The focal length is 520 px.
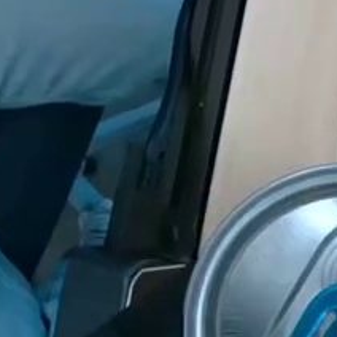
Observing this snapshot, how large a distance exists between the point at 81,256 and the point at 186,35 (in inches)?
4.09

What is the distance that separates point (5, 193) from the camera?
0.69 meters

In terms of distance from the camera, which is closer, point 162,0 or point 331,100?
point 331,100

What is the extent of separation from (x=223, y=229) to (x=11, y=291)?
63.3 cm

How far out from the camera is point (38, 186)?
0.71 m

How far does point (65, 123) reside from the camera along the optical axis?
2.373 ft

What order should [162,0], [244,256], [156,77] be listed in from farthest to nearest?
[156,77]
[162,0]
[244,256]

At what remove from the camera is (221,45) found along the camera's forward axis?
223 millimetres

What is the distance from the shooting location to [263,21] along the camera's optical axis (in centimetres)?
21.7

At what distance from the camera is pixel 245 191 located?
0.700 ft

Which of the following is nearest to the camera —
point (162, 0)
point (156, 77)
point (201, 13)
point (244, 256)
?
point (244, 256)

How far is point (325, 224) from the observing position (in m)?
0.07

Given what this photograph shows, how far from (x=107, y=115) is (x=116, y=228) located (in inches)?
21.78

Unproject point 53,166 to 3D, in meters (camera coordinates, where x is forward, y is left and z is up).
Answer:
(0.715, 0.139, 0.002)

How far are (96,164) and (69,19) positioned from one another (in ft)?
1.05

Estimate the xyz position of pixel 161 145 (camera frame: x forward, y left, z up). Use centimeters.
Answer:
(22.2, 0.2, 0.9)

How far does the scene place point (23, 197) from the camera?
2.295 feet

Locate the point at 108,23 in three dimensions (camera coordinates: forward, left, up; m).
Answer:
(0.626, 0.062, 0.163)

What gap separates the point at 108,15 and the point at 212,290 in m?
0.58

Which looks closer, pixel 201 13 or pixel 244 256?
pixel 244 256

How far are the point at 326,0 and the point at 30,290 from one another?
1.929 ft

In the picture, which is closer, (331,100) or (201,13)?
(331,100)

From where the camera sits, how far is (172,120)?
0.22m
